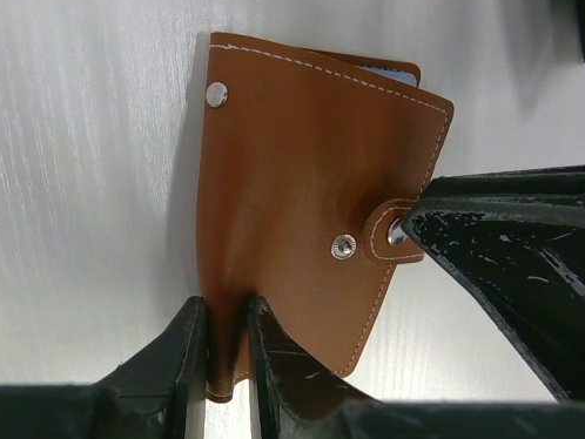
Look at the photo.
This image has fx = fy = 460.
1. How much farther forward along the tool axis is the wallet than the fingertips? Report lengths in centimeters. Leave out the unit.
2.8
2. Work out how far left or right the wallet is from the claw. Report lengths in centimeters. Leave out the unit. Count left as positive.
-2.8
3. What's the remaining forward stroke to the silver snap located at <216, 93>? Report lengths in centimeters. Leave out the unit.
2.9
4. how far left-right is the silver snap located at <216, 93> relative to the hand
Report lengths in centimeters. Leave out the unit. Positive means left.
+0.3
